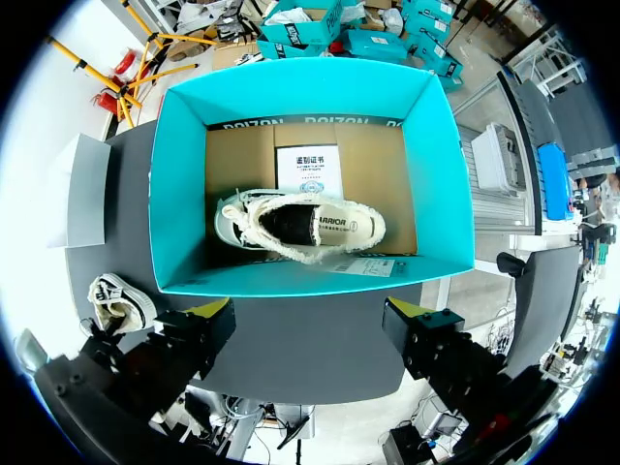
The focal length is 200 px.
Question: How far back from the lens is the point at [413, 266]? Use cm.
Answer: 24.4 cm

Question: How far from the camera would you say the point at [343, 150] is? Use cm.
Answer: 34.2 cm

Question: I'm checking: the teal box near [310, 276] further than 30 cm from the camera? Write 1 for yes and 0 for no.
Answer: 0

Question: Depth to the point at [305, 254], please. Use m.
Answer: 0.242 m

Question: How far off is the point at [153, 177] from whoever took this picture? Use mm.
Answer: 193 mm

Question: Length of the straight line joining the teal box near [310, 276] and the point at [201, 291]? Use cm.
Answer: 12.8 cm

